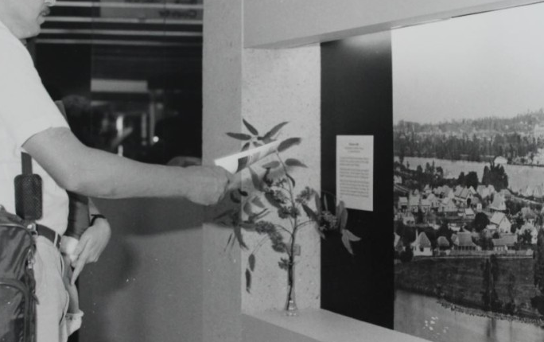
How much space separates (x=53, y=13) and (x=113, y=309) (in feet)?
12.4

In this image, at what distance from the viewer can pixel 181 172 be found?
6.87ft

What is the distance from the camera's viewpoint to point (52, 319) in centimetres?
202

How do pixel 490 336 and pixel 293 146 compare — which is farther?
pixel 293 146

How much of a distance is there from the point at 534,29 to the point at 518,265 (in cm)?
64

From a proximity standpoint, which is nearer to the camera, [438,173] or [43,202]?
[43,202]

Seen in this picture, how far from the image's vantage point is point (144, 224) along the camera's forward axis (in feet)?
17.1

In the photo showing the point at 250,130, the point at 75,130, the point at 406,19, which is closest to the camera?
the point at 406,19

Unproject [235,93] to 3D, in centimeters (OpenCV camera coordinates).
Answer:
(-14, -29, 349)

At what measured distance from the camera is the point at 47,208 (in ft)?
6.77

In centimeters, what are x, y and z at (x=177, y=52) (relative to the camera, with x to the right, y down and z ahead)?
(-51, -63, 500)

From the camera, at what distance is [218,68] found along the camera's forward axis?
3.66 meters

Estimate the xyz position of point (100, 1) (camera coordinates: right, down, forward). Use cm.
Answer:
(-118, -117, 642)

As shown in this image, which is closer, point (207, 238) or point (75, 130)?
point (207, 238)

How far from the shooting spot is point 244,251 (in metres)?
3.47

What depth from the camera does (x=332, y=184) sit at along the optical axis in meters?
3.43

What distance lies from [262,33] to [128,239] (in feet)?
8.13

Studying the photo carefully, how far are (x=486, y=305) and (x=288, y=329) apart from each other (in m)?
0.75

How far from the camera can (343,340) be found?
117 inches

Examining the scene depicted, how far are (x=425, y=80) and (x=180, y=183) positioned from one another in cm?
111

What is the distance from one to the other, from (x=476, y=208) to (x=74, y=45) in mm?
6316

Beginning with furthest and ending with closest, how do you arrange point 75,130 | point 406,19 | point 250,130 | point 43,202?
point 75,130 > point 250,130 > point 406,19 > point 43,202

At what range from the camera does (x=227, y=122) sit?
3584 millimetres
